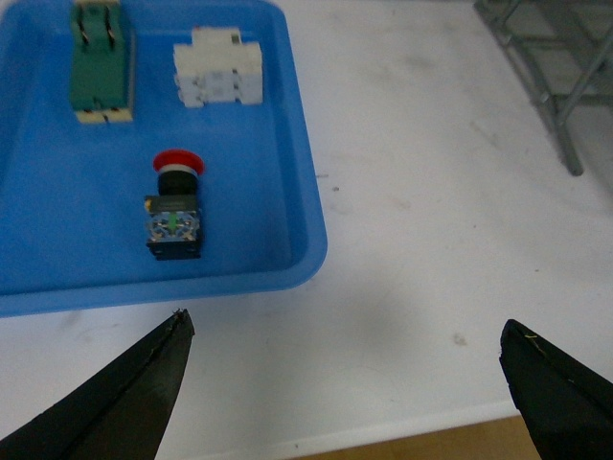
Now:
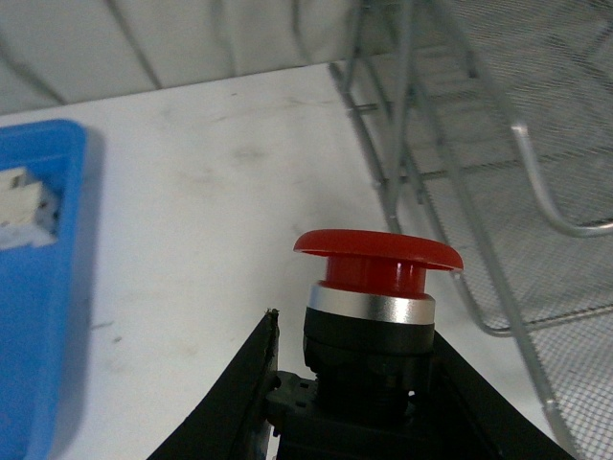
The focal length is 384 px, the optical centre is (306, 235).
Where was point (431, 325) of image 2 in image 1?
on the gripper
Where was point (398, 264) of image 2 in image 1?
moved
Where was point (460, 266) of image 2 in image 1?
moved
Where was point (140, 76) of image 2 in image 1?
out of view
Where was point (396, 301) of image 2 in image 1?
moved
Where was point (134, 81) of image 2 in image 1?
out of view
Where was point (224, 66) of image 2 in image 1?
out of view
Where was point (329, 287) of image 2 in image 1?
moved
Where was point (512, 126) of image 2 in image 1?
out of view
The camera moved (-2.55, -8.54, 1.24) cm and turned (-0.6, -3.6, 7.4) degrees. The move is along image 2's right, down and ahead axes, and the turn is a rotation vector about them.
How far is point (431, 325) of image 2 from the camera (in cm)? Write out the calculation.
Match in image 1: it moves with the camera, so can't triangulate
Estimated depth ≈ 8.0 cm
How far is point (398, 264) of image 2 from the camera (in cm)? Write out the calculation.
Match in image 1: it moved, so can't triangulate
Estimated depth ≈ 7.8 cm
